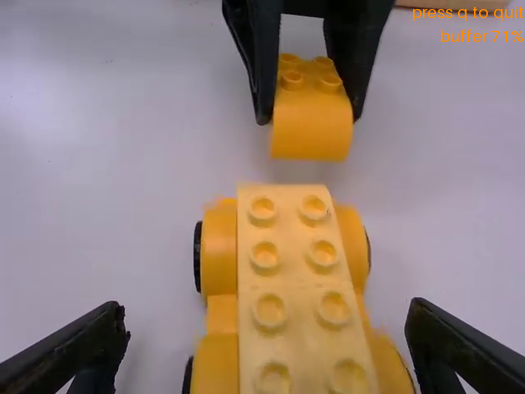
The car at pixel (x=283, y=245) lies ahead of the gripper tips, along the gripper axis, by 1.0 cm.
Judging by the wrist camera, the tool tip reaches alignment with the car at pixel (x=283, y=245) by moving up.
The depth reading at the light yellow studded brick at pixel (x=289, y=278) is 8.9 cm.
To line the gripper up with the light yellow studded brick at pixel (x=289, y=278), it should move 0.7 cm right and 1.5 cm up.
